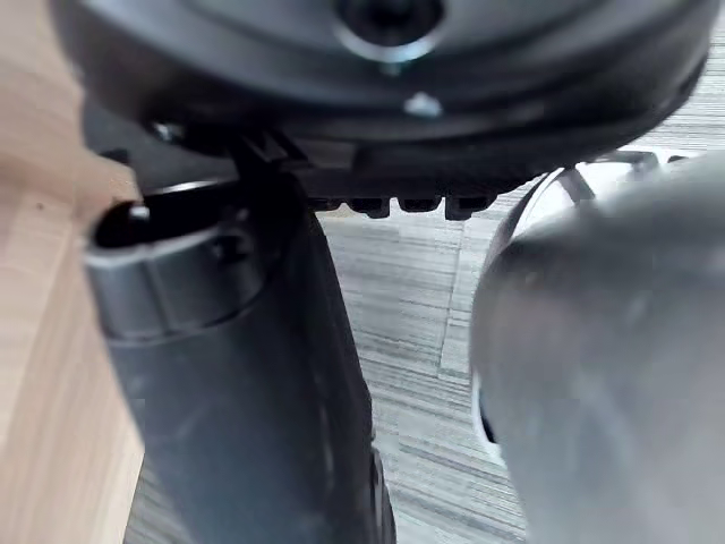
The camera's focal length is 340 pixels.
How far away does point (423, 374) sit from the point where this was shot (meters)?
approximately 0.599m
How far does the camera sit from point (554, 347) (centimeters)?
approximately 9.7cm
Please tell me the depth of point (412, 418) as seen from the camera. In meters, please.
approximately 0.593m
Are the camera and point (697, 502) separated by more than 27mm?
yes
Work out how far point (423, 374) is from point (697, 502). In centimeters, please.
approximately 55.1cm
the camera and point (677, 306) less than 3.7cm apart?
no
